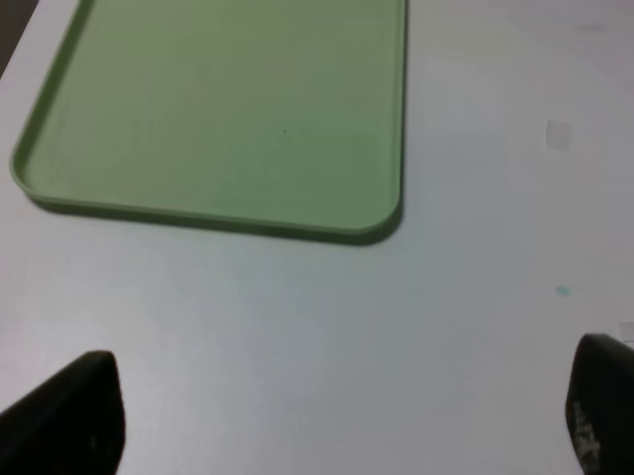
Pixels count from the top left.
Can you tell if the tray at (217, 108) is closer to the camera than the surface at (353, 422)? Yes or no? no
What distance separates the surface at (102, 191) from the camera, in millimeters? 409mm
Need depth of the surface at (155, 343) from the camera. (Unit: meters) 0.360m
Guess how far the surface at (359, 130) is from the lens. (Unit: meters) 0.451m
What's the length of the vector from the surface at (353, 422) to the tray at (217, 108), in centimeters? 24.8cm
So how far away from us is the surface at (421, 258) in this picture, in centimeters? 40.1cm
